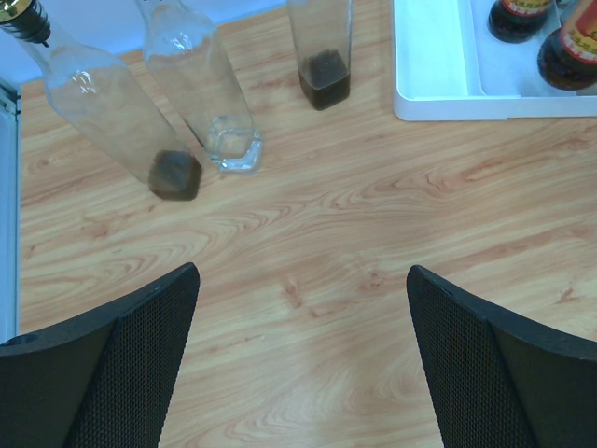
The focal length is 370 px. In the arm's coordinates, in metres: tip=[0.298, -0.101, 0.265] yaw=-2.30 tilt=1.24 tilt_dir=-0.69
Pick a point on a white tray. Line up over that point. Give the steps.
White tray: pixel (457, 74)
Spot straight below the gripper: (333, 334)
Gap right in the image ≈ 0.168 m
Gap up in the image ≈ 0.319 m
Image right, in the arm's axes = (cos(yaw), sin(yaw)) = (cos(-2.30), sin(-2.30)) = (-0.666, -0.746)
Image up, in the arm's axes = (-sin(yaw), cos(yaw)) = (0.746, -0.666)
Move = gap right × image right + gap up × image up = 0.168 × (-0.666, -0.746) + 0.319 × (0.746, -0.666) = (0.126, -0.338) m
New position = tip + move = (0.298, -0.101) + (0.126, -0.338) = (0.424, -0.439) m
Length of the move = √(0.126² + (-0.338)²) = 0.361 m
Lined up already (within 0.02 m)? 0.361 ≥ 0.02, so no
